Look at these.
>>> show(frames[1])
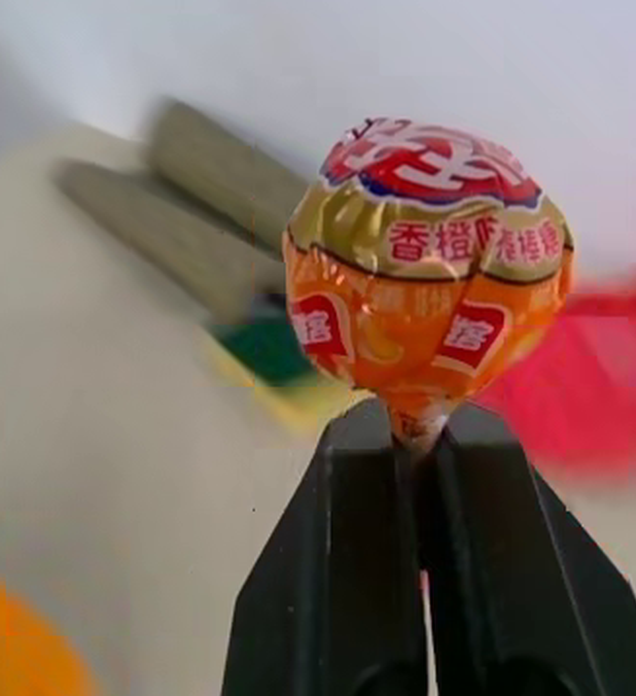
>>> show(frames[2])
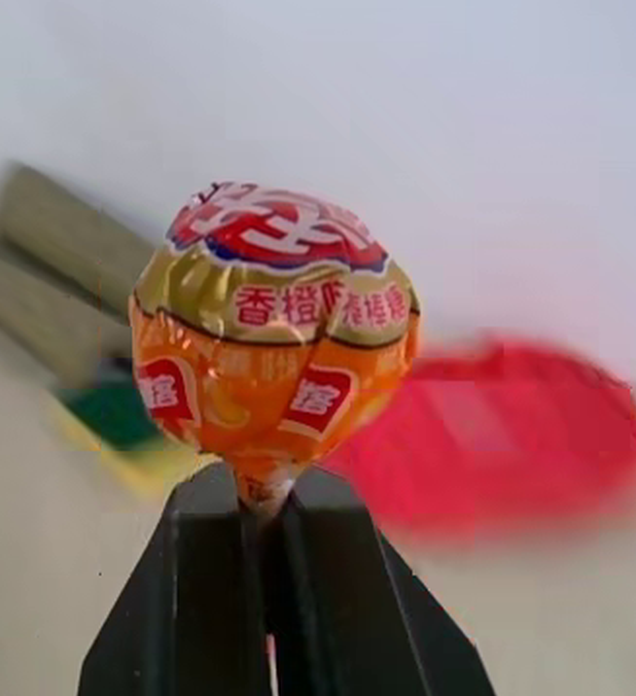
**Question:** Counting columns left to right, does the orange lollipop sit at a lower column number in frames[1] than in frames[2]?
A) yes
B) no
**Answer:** B) no

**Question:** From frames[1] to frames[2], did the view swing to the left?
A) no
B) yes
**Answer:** A) no

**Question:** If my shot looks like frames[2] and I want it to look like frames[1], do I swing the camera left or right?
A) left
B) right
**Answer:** A) left

